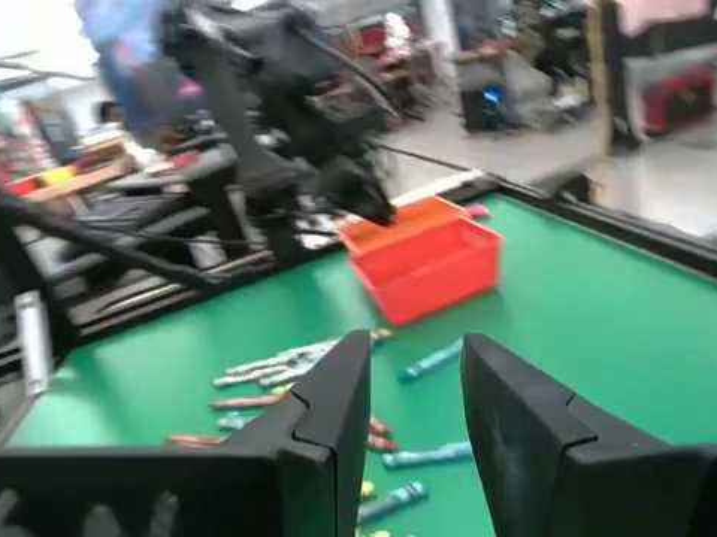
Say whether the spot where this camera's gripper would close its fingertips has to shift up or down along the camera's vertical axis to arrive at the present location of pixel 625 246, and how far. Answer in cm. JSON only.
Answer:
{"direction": "up", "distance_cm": 4.6}

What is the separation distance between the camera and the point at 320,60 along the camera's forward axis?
499 millimetres

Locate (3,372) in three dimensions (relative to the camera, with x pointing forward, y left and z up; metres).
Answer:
(0.798, 0.588, -0.172)

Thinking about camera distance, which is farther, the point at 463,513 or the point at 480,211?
the point at 480,211

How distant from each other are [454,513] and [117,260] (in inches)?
28.17

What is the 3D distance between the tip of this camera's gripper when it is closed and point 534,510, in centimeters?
4.7

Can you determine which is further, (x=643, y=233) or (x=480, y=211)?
(x=480, y=211)

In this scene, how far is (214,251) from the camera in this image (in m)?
1.10

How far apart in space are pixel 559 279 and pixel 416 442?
0.940 feet

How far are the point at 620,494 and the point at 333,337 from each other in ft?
1.84

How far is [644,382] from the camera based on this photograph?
385 mm

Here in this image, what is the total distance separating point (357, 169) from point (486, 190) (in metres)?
0.46

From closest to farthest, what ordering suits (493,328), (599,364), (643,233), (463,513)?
(463,513), (599,364), (493,328), (643,233)

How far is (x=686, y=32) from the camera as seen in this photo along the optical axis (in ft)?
11.70

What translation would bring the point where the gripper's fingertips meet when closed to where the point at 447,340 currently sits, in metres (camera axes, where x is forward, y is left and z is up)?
(0.406, -0.083, -0.059)

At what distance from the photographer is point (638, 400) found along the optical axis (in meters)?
0.37

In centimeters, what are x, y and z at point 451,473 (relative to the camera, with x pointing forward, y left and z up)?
(35.8, -7.0, -15.5)

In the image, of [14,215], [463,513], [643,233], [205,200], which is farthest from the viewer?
[205,200]

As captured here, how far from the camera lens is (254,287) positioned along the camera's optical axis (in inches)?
32.70

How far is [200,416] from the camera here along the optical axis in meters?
0.53

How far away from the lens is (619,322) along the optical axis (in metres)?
0.46

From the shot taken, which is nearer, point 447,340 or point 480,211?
point 447,340

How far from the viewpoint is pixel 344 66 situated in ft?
1.65

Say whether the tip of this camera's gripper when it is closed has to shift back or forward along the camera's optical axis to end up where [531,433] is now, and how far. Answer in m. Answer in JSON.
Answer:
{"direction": "back", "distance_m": 0.043}

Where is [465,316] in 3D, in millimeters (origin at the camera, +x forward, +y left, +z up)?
(549, -123, -56)

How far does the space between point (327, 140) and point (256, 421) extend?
492 millimetres

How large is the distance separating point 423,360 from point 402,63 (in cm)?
485.7
